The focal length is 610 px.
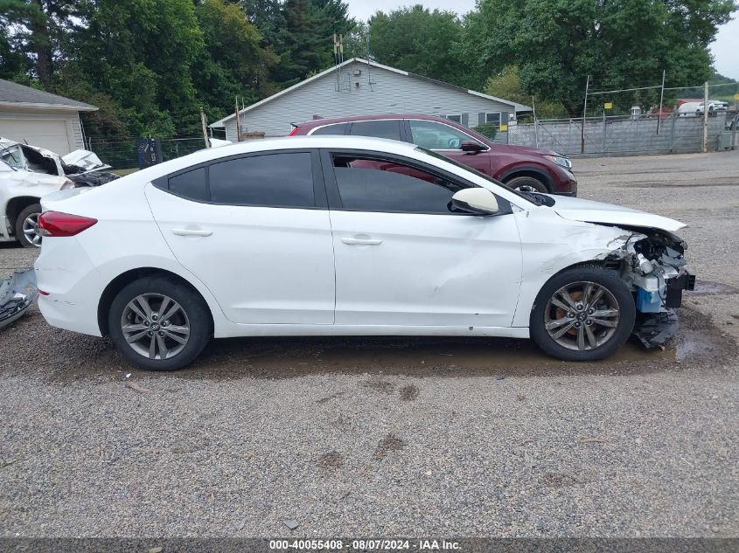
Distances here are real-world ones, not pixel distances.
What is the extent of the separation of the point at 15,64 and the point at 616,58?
35915mm

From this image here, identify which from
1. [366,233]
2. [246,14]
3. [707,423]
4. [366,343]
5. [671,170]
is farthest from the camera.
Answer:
[246,14]

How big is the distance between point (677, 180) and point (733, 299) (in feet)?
40.5

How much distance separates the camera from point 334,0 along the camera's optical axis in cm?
6794

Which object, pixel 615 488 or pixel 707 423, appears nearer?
pixel 615 488

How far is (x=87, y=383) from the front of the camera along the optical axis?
4.46 meters

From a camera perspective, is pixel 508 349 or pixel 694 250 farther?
pixel 694 250

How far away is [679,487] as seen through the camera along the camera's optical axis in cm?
303

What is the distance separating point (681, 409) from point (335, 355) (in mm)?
2485

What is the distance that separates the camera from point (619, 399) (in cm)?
396

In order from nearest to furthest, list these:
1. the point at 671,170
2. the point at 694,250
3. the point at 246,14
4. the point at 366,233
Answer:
the point at 366,233 < the point at 694,250 < the point at 671,170 < the point at 246,14

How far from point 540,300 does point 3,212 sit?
8794 mm

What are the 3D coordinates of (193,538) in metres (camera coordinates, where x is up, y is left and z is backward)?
(-1.19, 0.80, -2.78)

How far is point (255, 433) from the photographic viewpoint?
12.0ft

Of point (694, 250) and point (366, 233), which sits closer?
point (366, 233)

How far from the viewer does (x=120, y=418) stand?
12.8 ft

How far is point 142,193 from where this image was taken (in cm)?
452

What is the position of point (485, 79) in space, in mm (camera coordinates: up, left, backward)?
(19096, -11238, -59062)

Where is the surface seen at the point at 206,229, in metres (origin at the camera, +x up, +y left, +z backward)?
(0.34, 1.17, -4.39)

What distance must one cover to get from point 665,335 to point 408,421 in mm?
2360

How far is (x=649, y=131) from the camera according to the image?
30531mm

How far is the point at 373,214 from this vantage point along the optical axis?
441 cm

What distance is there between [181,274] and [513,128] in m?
29.0
